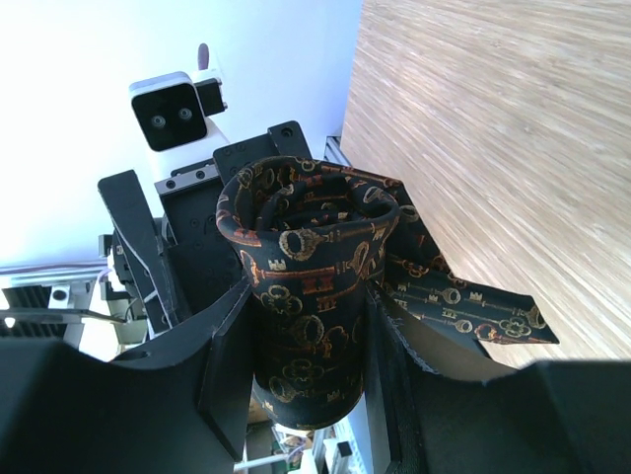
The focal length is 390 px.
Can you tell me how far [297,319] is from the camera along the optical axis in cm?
11.2

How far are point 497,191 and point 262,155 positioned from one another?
0.23 meters

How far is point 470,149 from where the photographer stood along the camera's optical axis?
15.22 inches

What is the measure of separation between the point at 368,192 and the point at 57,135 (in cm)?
73.3

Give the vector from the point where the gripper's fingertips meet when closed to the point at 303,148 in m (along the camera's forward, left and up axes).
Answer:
(0.100, 0.006, 0.075)

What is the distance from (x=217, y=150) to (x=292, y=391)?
0.17 metres

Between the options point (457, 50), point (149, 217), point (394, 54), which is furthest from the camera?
point (394, 54)

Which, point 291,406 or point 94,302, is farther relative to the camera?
point 94,302

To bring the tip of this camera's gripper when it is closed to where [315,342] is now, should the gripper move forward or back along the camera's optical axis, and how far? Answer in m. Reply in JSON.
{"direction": "back", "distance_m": 0.035}

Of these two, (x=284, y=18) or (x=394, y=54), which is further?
(x=284, y=18)

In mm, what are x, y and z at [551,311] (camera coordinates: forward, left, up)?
(308, -189, -60)

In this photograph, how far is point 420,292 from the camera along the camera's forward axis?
0.502 feet

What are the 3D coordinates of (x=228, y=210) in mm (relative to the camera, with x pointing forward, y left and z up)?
(120, 28, 8)

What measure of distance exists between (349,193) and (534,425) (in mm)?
122

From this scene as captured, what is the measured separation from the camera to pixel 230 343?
0.260 ft

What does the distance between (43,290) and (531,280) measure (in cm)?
94.6

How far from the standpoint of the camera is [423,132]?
467 millimetres

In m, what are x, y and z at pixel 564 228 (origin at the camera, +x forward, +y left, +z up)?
(0.292, -0.189, 0.006)

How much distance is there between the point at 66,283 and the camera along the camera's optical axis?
2.769 ft

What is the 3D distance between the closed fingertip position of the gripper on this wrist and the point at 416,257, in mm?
46

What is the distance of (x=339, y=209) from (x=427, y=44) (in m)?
0.38

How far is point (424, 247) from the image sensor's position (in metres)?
0.16

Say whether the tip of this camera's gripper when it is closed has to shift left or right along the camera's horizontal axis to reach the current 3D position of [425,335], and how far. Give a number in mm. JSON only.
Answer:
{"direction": "right", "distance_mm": 28}

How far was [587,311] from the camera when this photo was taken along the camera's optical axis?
0.28 metres

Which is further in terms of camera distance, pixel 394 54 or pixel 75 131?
pixel 75 131

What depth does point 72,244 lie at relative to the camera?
2.679 ft

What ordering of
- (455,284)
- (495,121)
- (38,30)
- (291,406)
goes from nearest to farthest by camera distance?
(291,406) → (455,284) → (495,121) → (38,30)
